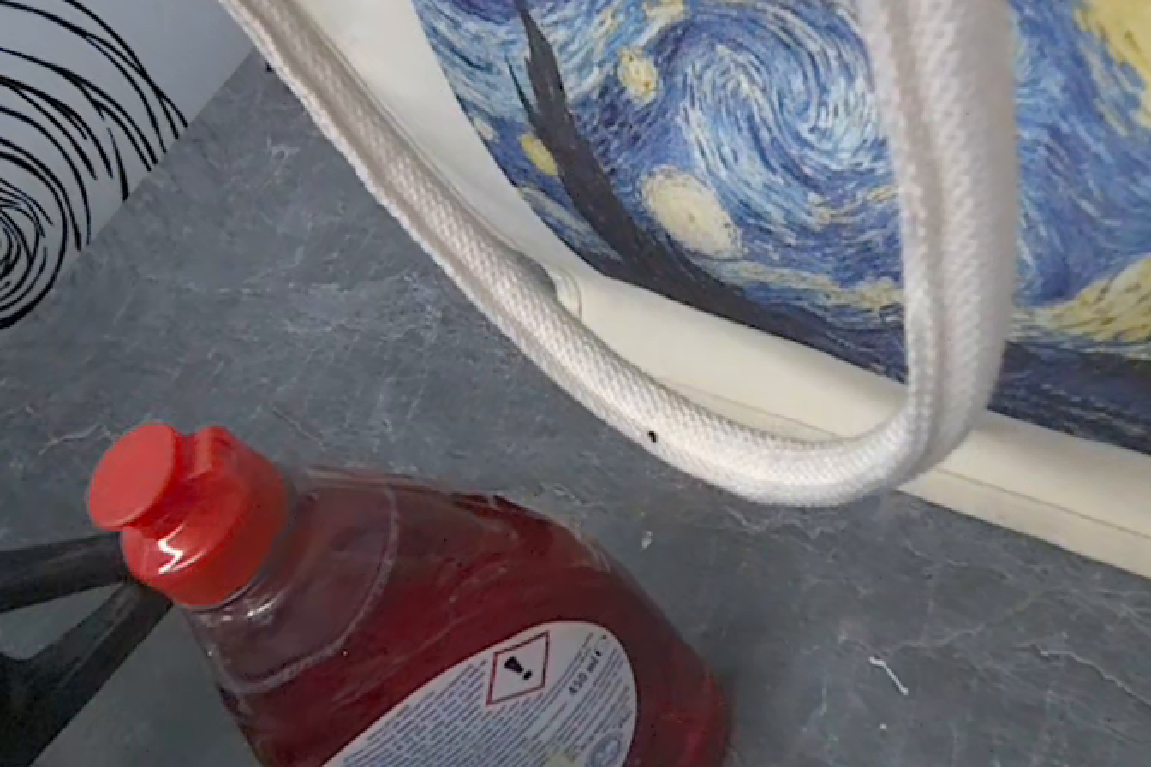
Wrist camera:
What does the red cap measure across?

About 35 mm, judging by the image.

